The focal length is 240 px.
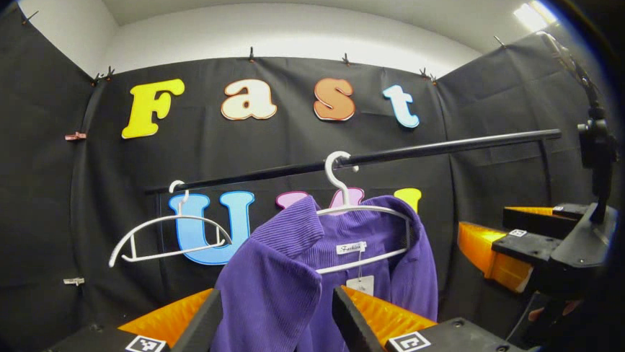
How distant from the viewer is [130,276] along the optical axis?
0.62 meters

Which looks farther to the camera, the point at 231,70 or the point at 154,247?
the point at 231,70

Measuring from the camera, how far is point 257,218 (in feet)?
2.66

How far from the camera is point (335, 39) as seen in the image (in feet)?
4.75

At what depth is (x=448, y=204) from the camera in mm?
1049

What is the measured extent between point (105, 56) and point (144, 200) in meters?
1.48

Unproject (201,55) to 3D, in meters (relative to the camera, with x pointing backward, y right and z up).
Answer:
(-1.155, -0.663, 0.881)

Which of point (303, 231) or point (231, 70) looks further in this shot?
point (231, 70)

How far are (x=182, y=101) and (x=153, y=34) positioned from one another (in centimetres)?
112.7

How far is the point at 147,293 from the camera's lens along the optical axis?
63.6 cm

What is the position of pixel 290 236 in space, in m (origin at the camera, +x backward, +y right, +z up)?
(-0.275, -0.026, -0.084)

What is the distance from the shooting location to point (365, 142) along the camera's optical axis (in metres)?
0.98

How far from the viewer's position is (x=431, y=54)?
1.44 meters

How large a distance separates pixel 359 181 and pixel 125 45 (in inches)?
76.69

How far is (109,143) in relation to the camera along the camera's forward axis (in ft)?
2.21

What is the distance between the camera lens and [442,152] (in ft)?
0.88

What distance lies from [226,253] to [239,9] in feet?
6.55

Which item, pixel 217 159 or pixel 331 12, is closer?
pixel 217 159

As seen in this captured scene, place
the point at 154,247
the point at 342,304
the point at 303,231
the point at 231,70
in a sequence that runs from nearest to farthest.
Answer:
the point at 342,304, the point at 303,231, the point at 154,247, the point at 231,70

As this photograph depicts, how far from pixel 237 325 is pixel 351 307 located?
21.3 centimetres

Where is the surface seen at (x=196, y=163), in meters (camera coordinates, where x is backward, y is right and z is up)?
(-0.775, -0.426, 0.056)

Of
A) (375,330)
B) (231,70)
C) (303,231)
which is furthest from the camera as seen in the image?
(231,70)

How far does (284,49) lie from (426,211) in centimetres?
125.5
